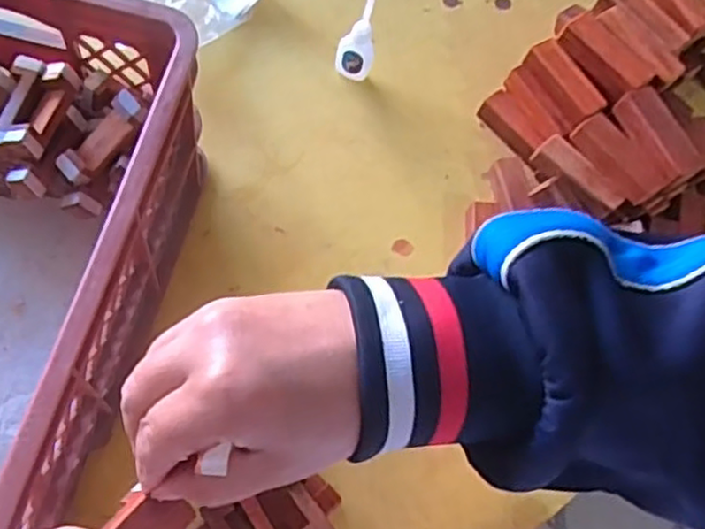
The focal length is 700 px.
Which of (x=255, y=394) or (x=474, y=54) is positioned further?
(x=474, y=54)

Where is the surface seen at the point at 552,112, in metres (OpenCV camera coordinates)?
(0.159, -0.126, 0.649)

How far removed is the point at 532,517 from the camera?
577 millimetres

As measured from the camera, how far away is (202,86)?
25.80 inches

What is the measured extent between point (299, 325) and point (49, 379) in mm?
206

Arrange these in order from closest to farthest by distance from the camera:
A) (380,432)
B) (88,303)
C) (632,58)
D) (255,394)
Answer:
1. (255,394)
2. (380,432)
3. (88,303)
4. (632,58)

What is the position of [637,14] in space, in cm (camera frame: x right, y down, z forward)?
(21.9, -20.0, 64.0)

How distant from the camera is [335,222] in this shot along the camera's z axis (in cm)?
63.1

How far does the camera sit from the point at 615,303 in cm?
25.2

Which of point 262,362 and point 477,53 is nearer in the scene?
point 262,362

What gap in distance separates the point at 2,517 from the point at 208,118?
0.413 metres

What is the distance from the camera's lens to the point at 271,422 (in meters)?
0.215

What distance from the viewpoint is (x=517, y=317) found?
0.800ft

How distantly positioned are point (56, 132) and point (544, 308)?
399mm

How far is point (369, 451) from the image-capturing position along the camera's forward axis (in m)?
0.241

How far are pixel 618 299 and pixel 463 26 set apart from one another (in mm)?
533

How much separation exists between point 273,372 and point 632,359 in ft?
0.372

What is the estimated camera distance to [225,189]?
622mm

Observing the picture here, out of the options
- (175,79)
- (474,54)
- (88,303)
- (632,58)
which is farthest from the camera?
(474,54)

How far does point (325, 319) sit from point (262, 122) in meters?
0.444

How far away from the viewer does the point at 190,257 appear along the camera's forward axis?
0.590 meters

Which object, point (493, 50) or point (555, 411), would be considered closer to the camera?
point (555, 411)

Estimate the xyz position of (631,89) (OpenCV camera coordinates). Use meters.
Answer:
(0.208, -0.135, 0.618)
